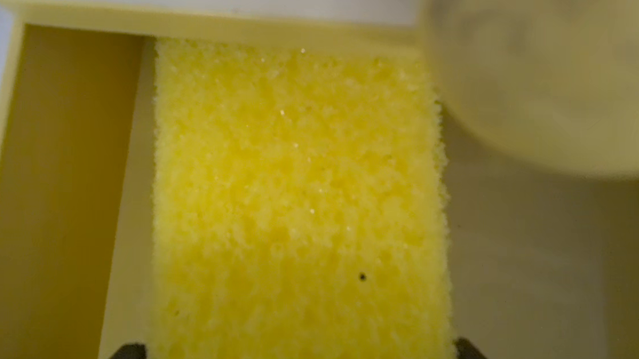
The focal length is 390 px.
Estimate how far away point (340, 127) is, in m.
0.090
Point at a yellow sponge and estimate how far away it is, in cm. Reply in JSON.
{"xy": [296, 194], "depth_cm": 8.7}
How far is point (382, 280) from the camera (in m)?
0.084
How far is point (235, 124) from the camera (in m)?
0.092
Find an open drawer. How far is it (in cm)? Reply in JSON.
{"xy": [56, 164], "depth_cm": 10.0}
